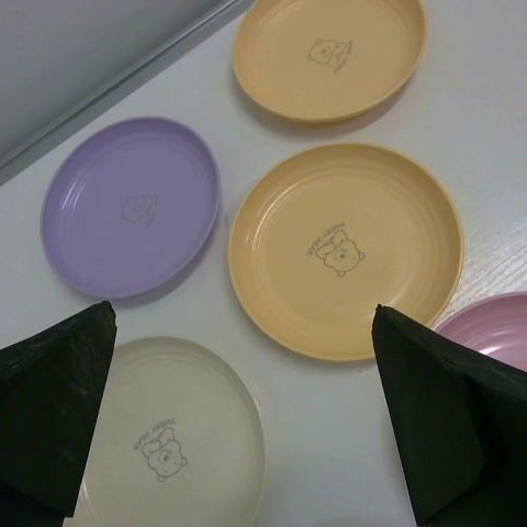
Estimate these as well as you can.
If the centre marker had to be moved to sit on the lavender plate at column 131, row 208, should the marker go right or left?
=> left
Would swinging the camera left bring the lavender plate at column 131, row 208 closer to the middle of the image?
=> yes
